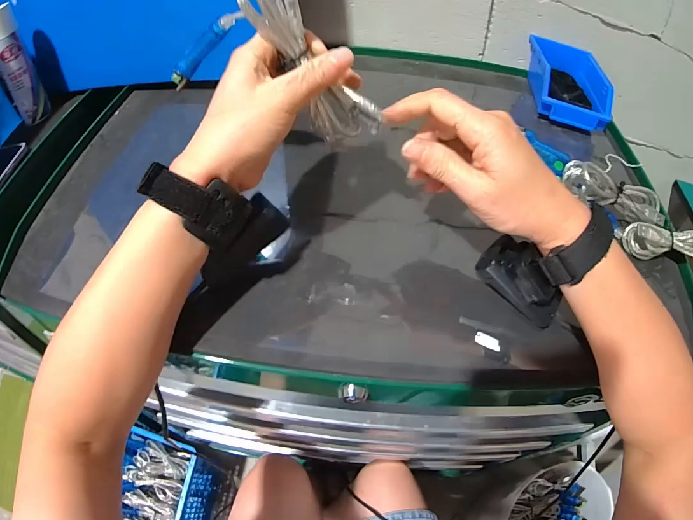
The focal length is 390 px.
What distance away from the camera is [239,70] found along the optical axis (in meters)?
0.204

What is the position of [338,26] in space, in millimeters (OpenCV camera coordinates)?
(-5, -344, 507)

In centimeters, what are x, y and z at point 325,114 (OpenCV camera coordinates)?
(-1.3, -9.6, 24.6)

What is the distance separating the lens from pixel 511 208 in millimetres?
221

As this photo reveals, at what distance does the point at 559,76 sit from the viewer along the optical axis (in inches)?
17.91

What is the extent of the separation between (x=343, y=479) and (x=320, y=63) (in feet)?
2.751

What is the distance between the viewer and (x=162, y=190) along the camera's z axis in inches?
7.90

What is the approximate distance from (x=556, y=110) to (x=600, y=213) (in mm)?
274

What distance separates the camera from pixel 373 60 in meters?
0.505

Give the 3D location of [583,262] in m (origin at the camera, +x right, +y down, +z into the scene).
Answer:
(0.148, 0.004, 0.212)

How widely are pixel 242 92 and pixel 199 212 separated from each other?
72 mm

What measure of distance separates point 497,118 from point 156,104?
16.90 inches

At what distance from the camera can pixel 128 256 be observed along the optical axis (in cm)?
19.9

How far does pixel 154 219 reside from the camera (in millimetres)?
203

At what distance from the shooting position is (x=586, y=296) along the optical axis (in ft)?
0.721

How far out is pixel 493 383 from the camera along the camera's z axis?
0.823 ft

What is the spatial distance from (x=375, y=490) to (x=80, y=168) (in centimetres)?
59.8
